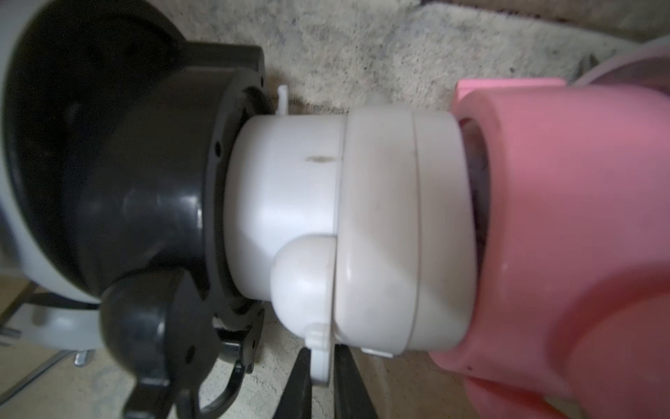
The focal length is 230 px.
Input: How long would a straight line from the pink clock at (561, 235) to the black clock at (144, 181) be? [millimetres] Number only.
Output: 105
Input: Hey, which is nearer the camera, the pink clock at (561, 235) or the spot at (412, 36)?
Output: pink clock at (561, 235)
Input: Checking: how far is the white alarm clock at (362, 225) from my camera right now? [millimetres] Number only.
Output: 65
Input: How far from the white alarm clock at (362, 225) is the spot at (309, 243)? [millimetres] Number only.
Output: 17
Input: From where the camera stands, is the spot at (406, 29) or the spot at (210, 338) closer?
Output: spot at (210, 338)
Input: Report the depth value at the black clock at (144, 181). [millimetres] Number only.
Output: 64
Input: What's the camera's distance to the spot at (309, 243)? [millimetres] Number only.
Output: 71
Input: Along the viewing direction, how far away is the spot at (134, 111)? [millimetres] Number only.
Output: 68
